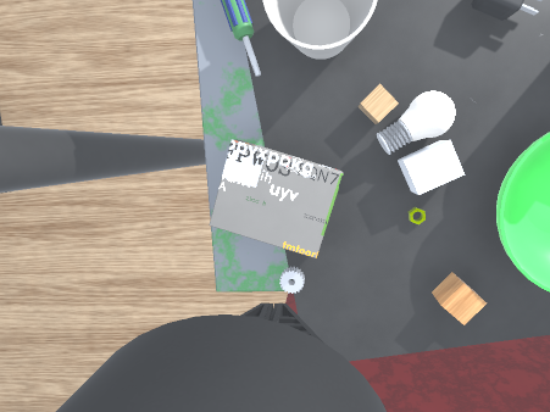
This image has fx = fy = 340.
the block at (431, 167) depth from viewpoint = 32 centimetres
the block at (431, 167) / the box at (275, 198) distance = 16 centimetres
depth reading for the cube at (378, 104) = 33 centimetres
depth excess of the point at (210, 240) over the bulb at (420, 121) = 101 centimetres
